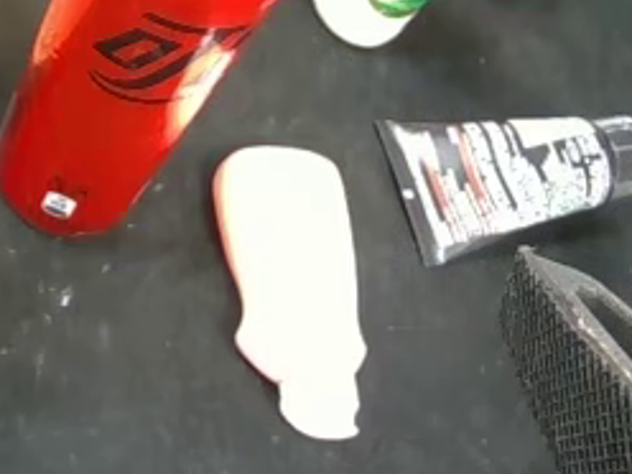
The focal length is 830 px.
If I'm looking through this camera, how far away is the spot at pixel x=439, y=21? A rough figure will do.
48 cm.
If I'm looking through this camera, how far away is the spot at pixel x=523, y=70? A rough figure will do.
50 cm.
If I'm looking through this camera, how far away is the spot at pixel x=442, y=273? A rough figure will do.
40 cm.
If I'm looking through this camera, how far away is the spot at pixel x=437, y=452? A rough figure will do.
35 cm.
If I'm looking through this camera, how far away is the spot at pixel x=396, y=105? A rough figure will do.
43 cm.
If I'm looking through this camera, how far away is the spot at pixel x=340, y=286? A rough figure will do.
33 cm.
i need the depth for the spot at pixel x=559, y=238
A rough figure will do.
45 cm.
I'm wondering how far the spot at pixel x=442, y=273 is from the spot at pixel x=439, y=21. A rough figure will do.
16 cm.
